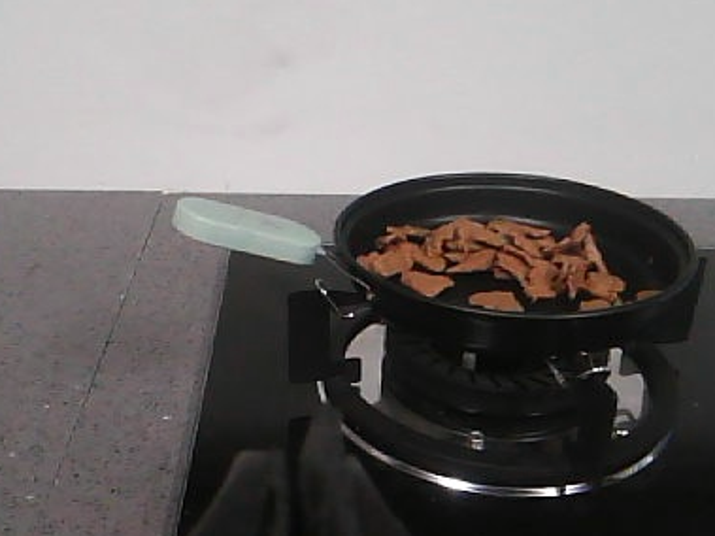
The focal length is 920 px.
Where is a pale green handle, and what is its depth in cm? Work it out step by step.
Location: (206, 219)
Opposite edges: (174, 212), (318, 249)
Apparent span = √((318 − 174)² + (249 − 212)²) = 149 px
Actual span ≈ 6.3 cm
Distance from the camera = focal length × actual span / apparent span = 920 × 6.3 / 149 = 38.9 cm
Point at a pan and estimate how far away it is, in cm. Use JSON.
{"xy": [648, 248], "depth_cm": 45.2}
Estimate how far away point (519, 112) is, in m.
0.683
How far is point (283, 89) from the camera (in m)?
0.676
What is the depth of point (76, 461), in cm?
42.8
